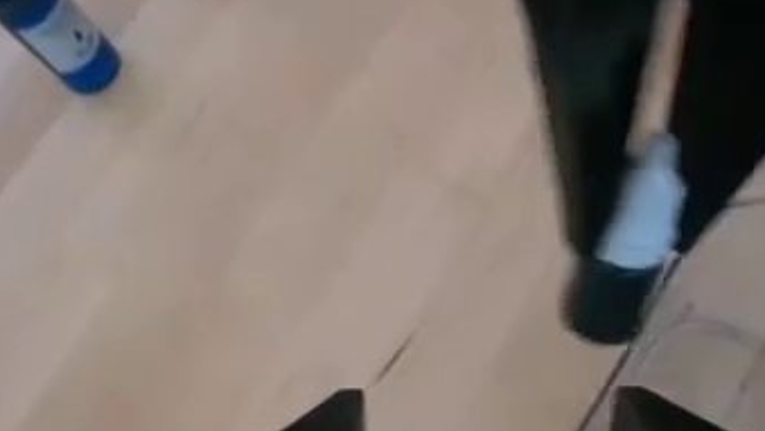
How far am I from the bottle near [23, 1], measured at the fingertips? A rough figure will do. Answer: About 13 in.
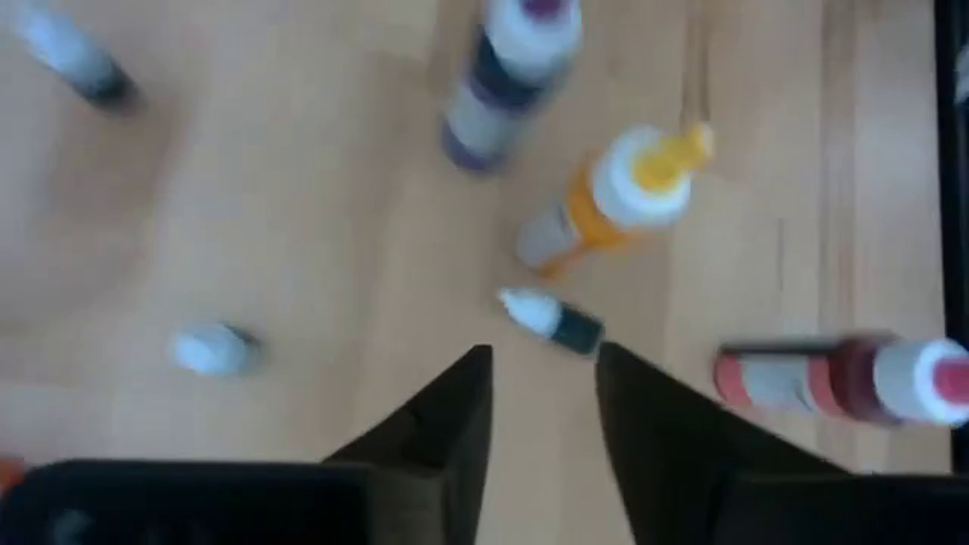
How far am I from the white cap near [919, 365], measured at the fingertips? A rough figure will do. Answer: About 6 in.
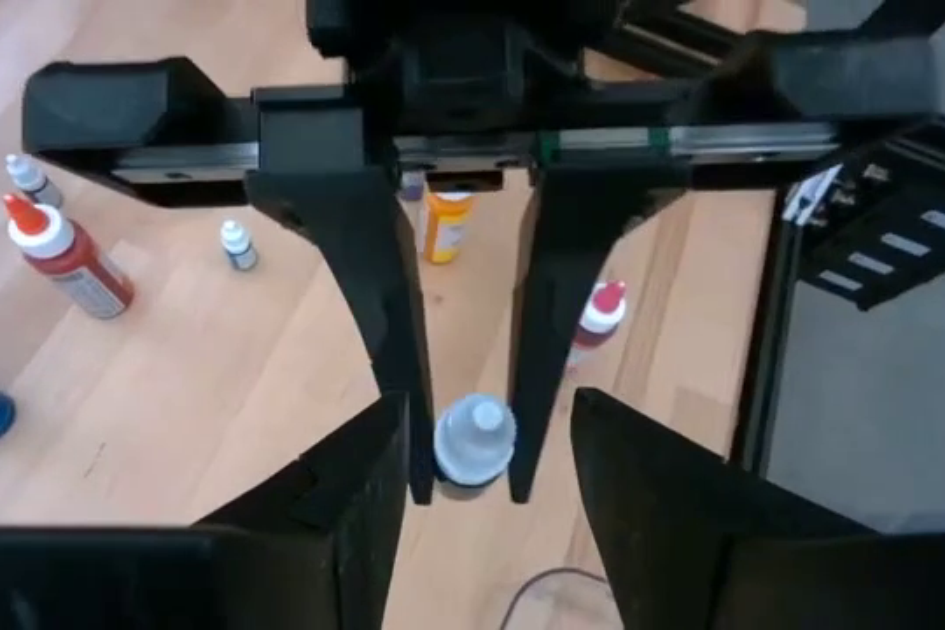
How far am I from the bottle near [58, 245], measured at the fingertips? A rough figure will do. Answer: About 12 in.
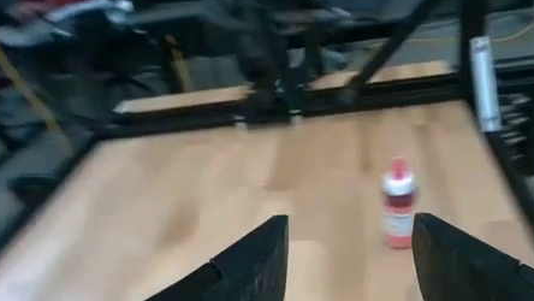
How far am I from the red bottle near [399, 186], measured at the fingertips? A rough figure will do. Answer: About 12 in.
